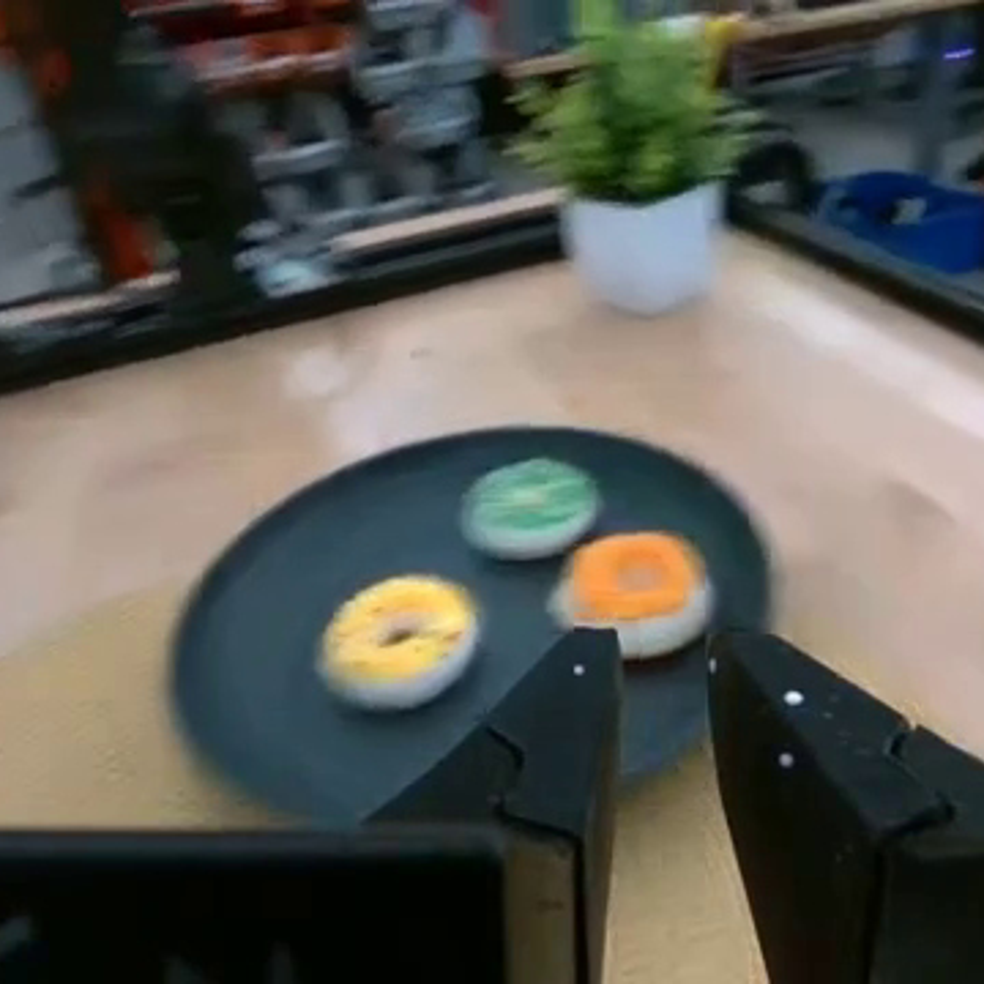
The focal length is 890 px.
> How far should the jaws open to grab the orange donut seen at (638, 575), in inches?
1.8 in wide.
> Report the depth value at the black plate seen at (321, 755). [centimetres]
I'd say 25.7 cm.
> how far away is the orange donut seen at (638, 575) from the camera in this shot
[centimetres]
About 28.4 cm from the camera.
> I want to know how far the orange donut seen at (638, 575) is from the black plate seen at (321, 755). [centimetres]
Best guess: 11.0 cm.
